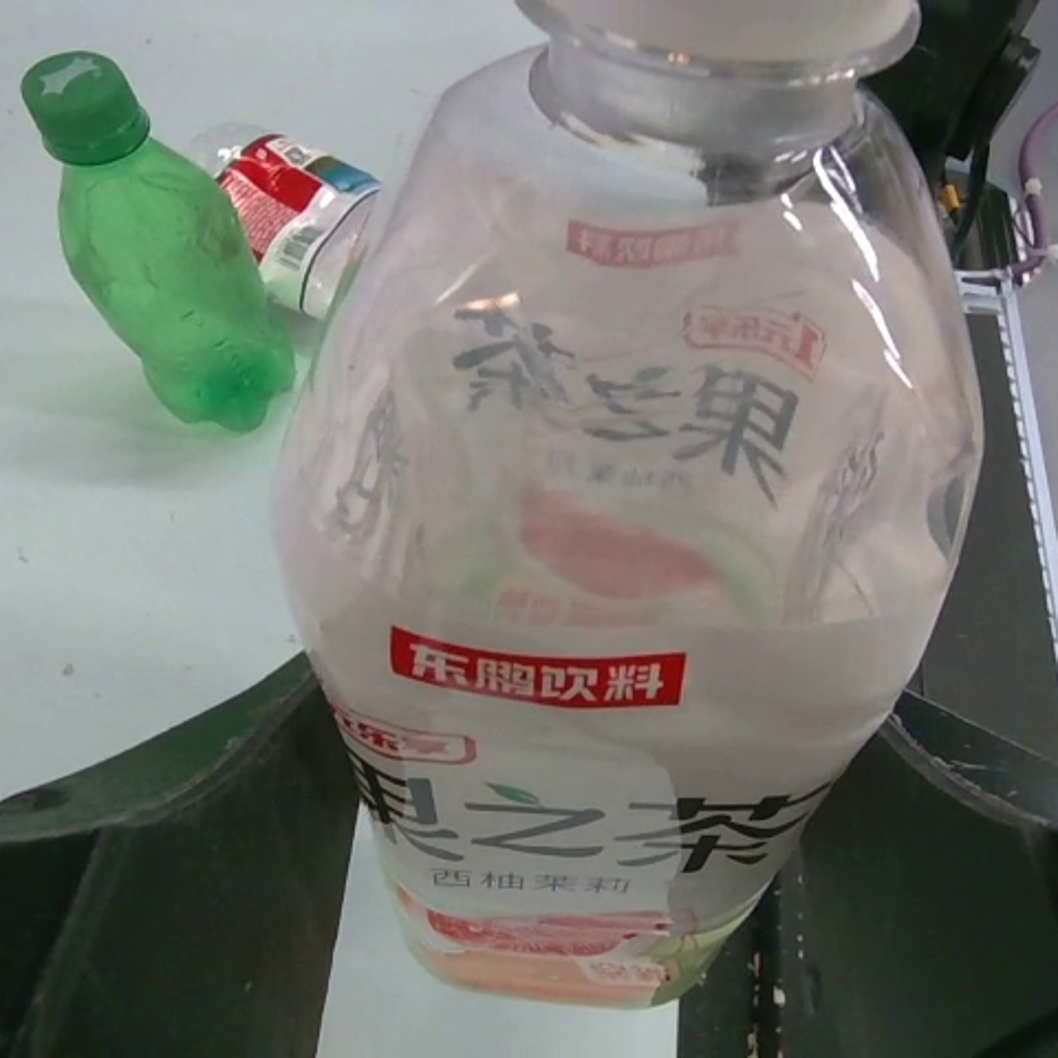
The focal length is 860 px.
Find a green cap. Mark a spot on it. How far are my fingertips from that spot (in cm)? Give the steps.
Where the fingertips would meet: pixel (580, 638), depth ≈ 14.9 cm
Green cap: pixel (78, 93), depth ≈ 25.6 cm
Ahead = object depth − fingertip depth = 25.6 − 14.9 = 10.7 cm
Right of the fingertips ≈ -15.2 cm
Down from the fingertips ≈ -15.0 cm
Distance = √(ahead² + right² + down²) = √(10.7² + (-15.2)² + (-15.0)²) = 23.9 cm
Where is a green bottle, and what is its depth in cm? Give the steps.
Position in the image: (150, 230)
Edge pixels: (33, 69), (268, 405)
Span in the image = √((268 − 33)² + (405 − 69)²) = 410 px
True span ≈ 15.0 cm
Depth = focal length × true span / span in the image = 860 × 15.0 / 410 = 31.5 cm
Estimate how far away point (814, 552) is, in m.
0.083
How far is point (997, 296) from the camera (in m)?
0.439
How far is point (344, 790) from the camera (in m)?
0.125
